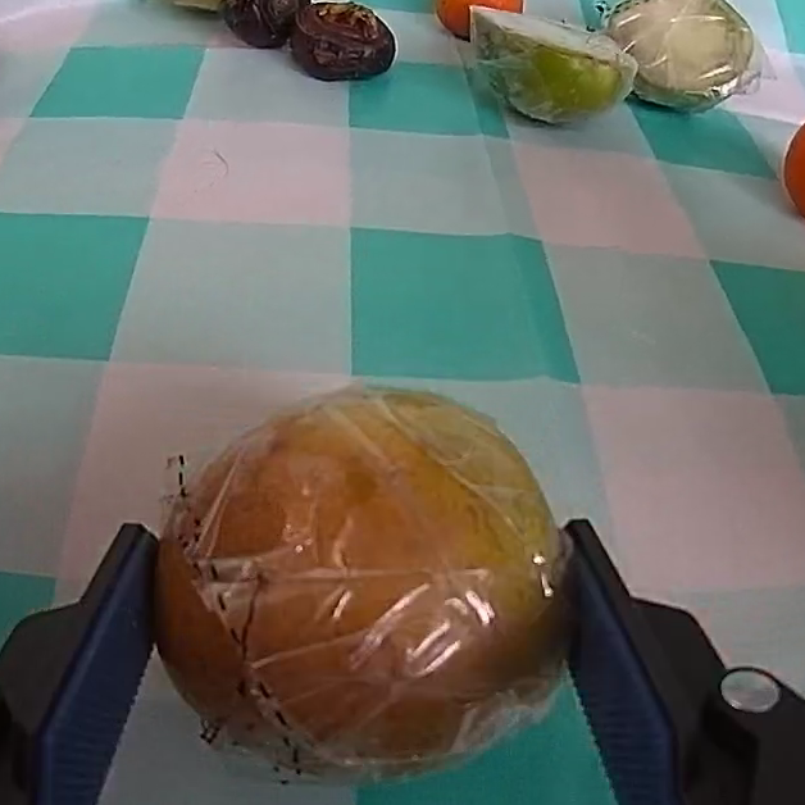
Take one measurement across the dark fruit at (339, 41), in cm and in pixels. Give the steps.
Real span ≈ 3.9 cm
Edge pixels: (290, 41), (394, 41)
Apparent span = 394 − 290 = 104 px
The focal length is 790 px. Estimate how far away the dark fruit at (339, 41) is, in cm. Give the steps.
Depth = focal length × real span / apparent span = 790 × 3.9 / 104 = 29.6 cm
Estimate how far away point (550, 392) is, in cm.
18.9
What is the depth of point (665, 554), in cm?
15.9
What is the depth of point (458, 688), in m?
0.09
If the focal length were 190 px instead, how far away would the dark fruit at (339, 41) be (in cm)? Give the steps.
Depth = focal length × real span / apparent span = 190 × 3.9 / 104 = 7.1 cm
